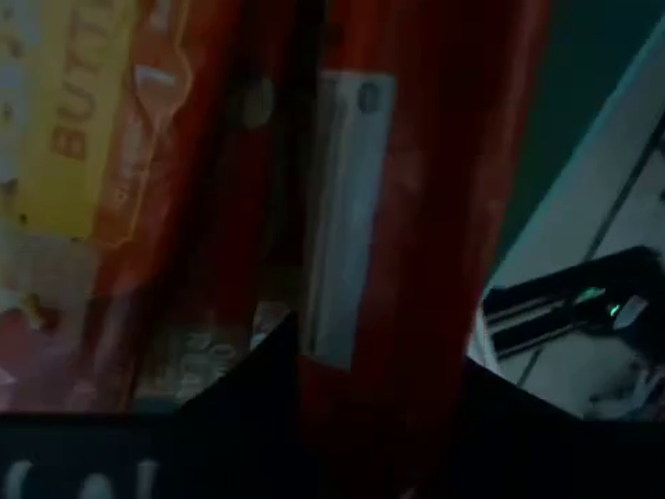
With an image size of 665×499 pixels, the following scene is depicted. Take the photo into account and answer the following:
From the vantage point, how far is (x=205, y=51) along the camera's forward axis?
75 mm

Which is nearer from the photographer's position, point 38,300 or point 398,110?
point 398,110

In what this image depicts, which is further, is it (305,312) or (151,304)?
(151,304)

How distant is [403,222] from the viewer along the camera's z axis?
0.062m

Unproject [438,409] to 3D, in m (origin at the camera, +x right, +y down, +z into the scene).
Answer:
(0.016, 0.024, 0.068)

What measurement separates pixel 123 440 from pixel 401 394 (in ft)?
0.146

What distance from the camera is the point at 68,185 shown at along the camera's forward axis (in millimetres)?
76

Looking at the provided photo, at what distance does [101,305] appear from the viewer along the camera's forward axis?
0.084m

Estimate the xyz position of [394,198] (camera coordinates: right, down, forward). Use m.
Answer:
(0.008, -0.007, 0.061)

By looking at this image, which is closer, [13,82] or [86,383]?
[13,82]

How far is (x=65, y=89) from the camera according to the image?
7.0cm

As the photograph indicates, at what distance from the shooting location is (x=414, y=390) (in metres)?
0.068

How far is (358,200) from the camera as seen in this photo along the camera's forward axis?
0.061 metres

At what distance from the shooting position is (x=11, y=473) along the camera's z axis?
0.034 m

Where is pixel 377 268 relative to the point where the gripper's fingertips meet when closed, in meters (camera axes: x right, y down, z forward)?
(0.002, -0.018, -0.046)

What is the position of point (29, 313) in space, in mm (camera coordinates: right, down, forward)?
(-57, 12, 81)

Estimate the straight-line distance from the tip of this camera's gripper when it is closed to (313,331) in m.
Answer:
0.044

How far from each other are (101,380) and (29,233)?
33 millimetres

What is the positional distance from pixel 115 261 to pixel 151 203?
13 mm

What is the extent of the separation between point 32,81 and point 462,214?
69mm

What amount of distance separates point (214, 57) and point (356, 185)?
3.7 cm

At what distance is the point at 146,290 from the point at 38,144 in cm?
3.2

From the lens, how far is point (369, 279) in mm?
65
